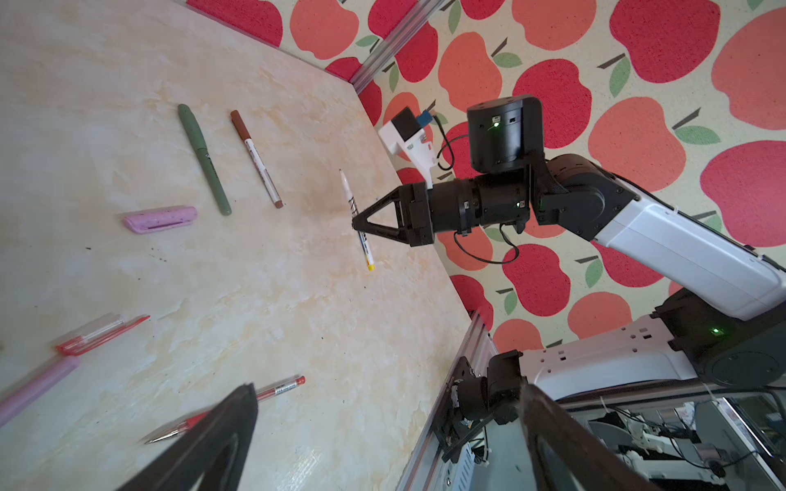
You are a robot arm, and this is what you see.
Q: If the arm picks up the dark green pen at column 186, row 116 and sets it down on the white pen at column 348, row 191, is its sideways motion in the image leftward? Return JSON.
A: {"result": "no"}
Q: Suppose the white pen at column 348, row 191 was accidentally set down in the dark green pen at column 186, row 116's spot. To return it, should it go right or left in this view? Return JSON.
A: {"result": "right"}
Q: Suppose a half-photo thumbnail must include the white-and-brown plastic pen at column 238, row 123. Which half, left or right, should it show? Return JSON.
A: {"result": "left"}
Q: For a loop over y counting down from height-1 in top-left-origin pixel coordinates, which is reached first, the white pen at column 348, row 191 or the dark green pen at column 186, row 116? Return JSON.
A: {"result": "the white pen"}
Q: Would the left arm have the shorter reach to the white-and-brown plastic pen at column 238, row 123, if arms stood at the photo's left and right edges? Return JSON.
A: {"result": "yes"}
